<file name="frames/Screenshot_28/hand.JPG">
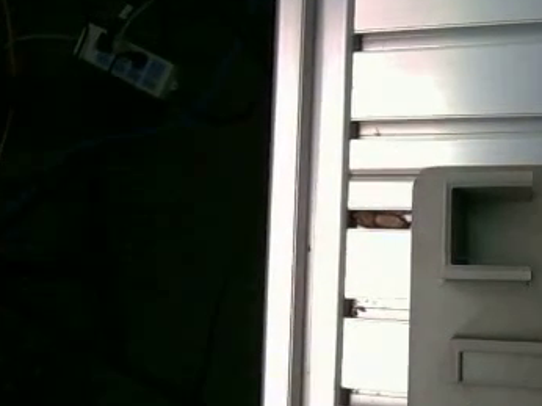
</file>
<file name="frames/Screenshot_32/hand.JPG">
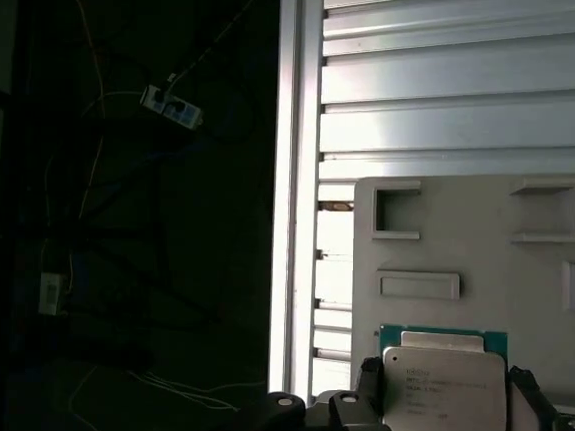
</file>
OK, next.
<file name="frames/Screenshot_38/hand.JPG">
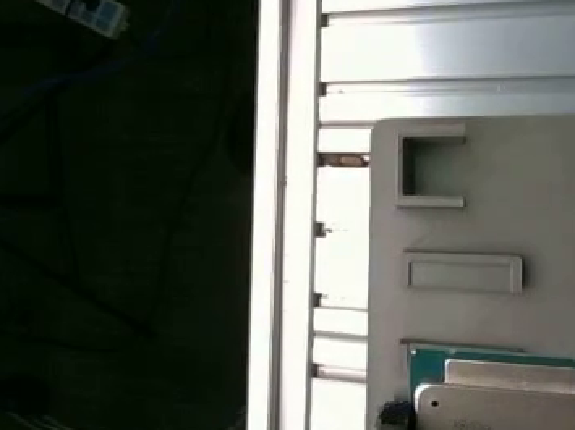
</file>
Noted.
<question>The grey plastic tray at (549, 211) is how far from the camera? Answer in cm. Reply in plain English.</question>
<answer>The estimated depth of the grey plastic tray at (549, 211) from the camera is 32.6 centimeters.</answer>
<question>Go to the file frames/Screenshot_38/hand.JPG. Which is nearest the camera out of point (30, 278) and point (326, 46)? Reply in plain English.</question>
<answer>Of point (30, 278) and point (326, 46), the camera is closer to point (326, 46).</answer>
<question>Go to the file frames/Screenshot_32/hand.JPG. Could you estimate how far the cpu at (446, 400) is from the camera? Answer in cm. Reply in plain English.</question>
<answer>Judging by eye, the cpu at (446, 400) is 13.2 centimeters from the camera.</answer>
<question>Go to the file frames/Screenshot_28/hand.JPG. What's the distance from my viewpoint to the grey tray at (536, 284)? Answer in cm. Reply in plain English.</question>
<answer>The camera is separated from the grey tray at (536, 284) by 23.3 centimeters.</answer>
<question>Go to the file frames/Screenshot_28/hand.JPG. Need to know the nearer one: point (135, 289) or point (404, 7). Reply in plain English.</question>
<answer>Comparing point (135, 289) with point (404, 7), the nearer to the camera is point (404, 7).</answer>
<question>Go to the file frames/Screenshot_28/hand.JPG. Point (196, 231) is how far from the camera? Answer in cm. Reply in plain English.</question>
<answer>The estimated depth of point (196, 231) from the camera is 118.1 centimeters.</answer>
